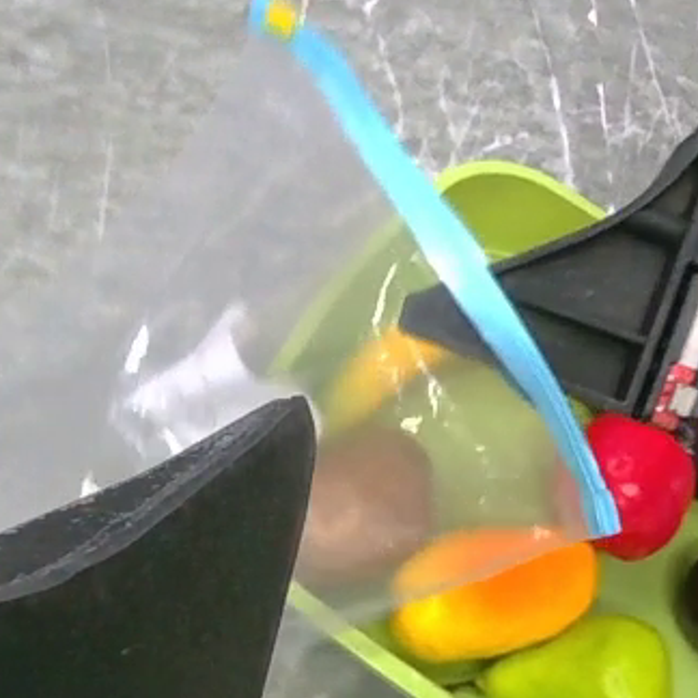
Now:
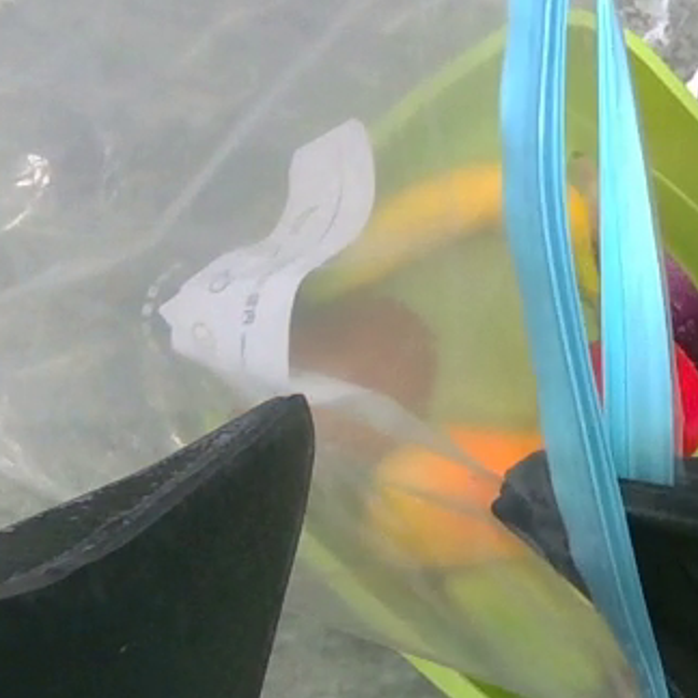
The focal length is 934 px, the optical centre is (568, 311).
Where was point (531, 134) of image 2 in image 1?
moved
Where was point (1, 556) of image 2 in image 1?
on the gripper
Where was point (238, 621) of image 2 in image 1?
on the gripper
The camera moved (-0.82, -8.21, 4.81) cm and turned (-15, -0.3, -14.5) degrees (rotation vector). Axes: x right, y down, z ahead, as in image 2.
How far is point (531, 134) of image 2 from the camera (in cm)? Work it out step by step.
Same point in image 1: it moved, so can't triangulate
Depth by eye ≈ 15.3 cm
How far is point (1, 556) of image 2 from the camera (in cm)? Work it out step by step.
Same point in image 1: it moves with the camera, so can't triangulate
Depth by eye ≈ 8.3 cm
